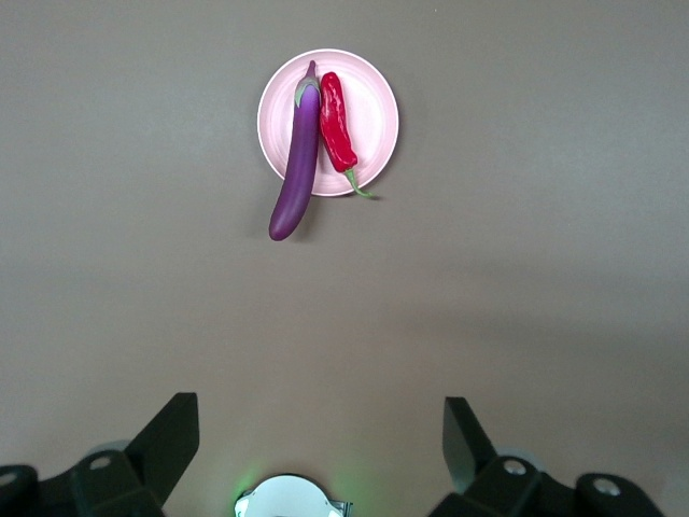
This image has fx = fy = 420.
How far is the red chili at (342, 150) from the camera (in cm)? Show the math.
Real size ≈ 15.8 cm
Endpoints: (322, 77), (354, 190)
Apparent size = √((354 − 322)² + (190 − 77)²) = 117 px
Distance from the camera = focal length × real size ÷ apparent size = 420 × 15.8 ÷ 117 = 56.7 cm
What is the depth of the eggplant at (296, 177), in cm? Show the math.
Real size ≈ 22.3 cm
Endpoints: (285, 238), (316, 77)
Apparent size = √((316 − 285)² + (238 − 77)²) = 164 px
Distance from the camera = focal length × real size ÷ apparent size = 420 × 22.3 ÷ 164 = 57.1 cm
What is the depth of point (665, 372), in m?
0.65
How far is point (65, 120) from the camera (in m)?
0.62
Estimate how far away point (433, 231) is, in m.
0.63
